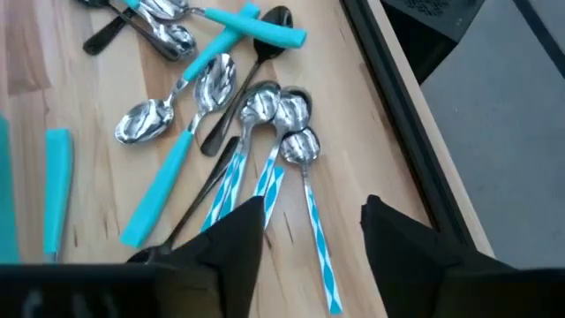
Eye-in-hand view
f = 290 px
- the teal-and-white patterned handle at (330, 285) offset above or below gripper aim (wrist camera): Down by 0.129 m.
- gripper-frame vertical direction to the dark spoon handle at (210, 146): Down.
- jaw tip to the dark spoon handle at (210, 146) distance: 0.184 m.
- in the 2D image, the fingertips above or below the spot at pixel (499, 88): Below.
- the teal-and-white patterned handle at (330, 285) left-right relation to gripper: Right.
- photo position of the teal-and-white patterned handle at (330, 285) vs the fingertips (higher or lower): Lower.
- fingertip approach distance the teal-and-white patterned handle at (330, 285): 0.093 m.
